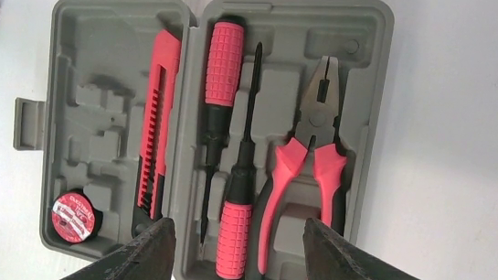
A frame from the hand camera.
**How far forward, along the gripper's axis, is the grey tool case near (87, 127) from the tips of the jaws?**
14.0 cm.

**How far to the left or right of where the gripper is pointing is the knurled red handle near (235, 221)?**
Left 0.3 cm.

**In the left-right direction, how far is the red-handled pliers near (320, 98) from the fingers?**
Right 5.0 cm.

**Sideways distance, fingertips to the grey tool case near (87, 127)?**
Left 12.5 cm.

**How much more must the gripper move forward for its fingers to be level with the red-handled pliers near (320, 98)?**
9.7 cm.

